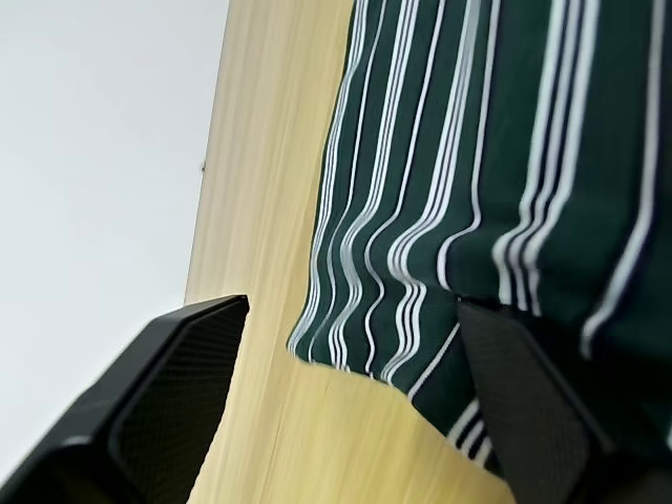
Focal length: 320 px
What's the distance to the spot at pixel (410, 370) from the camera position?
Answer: ~12.1 cm
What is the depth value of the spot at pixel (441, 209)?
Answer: ~11.8 cm
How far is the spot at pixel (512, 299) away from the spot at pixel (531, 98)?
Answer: ~5.8 cm
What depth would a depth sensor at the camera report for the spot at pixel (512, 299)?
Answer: ~9.0 cm
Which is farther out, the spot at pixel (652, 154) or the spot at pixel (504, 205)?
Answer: The spot at pixel (504, 205)
